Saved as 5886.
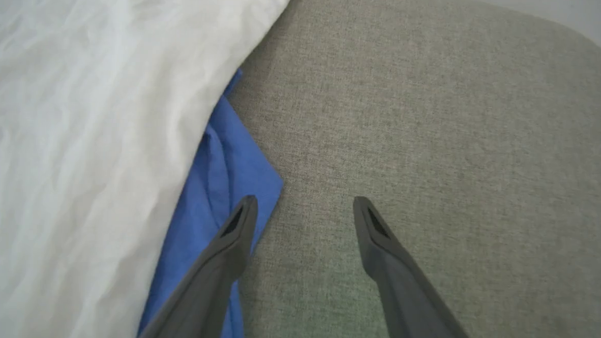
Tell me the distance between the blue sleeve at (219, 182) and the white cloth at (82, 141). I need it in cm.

It's about 7.4 centimetres.

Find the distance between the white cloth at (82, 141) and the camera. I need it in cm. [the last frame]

About 12.7 centimetres.

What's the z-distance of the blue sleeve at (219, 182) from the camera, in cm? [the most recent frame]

Approximately 11.9 centimetres.

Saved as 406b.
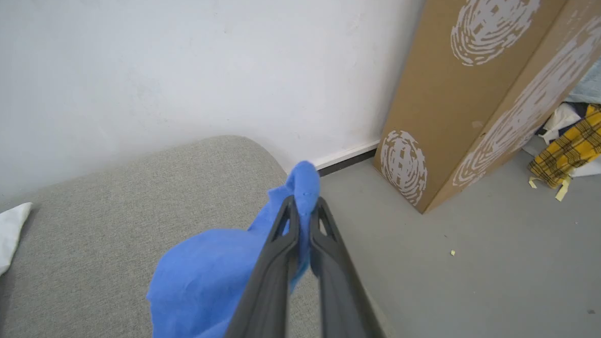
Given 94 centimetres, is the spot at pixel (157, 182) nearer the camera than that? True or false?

True.

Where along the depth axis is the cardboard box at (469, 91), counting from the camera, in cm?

52.3 centimetres.

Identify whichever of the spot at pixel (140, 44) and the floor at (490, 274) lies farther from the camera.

The floor at (490, 274) is further away.

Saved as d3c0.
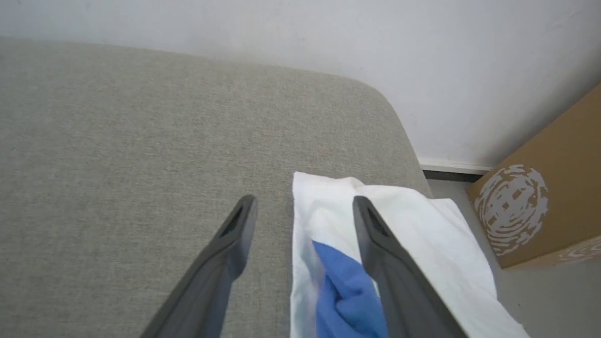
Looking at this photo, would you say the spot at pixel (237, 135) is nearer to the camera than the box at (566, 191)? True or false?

True.

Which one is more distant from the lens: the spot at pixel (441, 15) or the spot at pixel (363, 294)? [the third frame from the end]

The spot at pixel (441, 15) is farther.

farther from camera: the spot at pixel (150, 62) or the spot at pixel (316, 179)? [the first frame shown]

The spot at pixel (150, 62), it's more distant.

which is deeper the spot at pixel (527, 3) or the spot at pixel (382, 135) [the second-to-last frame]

I'd go with the spot at pixel (382, 135).

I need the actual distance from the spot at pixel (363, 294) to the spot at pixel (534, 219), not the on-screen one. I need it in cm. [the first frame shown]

About 9.8 centimetres apart.

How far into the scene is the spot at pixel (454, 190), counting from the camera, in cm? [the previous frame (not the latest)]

The camera is 77.5 centimetres from the spot at pixel (454, 190).

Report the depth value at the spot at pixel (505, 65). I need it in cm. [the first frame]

16.3 centimetres, roughly.

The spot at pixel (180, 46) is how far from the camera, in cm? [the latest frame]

43.9 centimetres from the camera.

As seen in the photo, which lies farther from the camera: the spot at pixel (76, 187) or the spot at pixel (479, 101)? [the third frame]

My answer is the spot at pixel (479, 101).

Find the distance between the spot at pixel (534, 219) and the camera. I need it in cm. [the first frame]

Depth: 12.0 centimetres.

